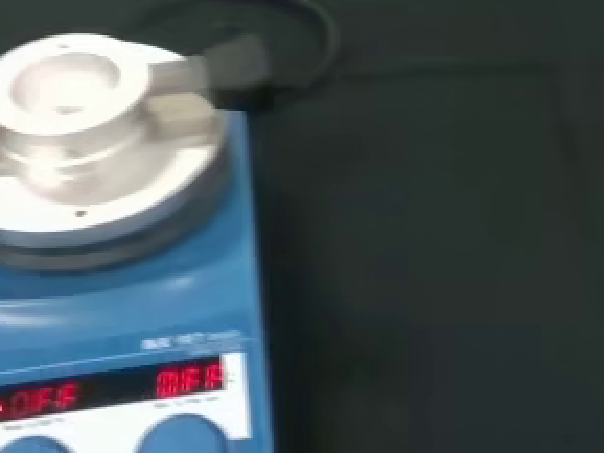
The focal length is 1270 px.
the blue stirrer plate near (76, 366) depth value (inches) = 23
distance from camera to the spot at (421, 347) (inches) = 25
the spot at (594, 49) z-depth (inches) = 31
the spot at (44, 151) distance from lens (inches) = 23
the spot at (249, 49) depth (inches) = 26
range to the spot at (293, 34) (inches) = 32
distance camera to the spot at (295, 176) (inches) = 28
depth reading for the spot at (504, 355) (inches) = 24
